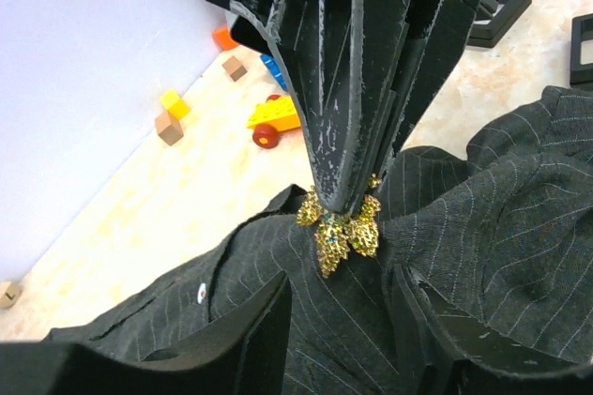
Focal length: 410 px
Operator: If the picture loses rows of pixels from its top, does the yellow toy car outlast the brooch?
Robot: no
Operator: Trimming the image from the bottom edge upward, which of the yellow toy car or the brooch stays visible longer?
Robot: the yellow toy car
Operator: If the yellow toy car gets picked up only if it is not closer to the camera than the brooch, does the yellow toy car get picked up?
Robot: yes
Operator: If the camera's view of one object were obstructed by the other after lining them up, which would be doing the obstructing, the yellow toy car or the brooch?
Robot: the brooch
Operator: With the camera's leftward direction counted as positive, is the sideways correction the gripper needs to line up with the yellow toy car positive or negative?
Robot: positive
